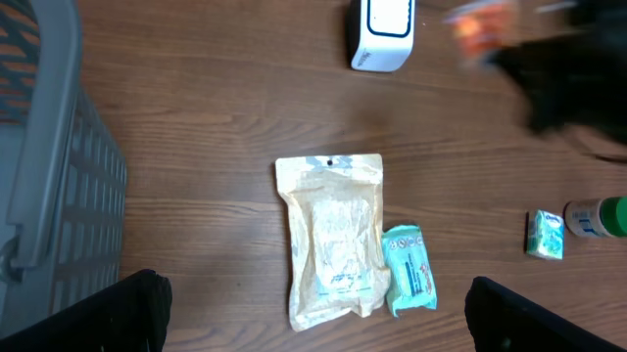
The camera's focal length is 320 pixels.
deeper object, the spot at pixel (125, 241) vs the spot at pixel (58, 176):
spot at pixel (125, 241)
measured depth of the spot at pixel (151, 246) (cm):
39.9
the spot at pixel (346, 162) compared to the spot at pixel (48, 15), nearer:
spot at pixel (48, 15)
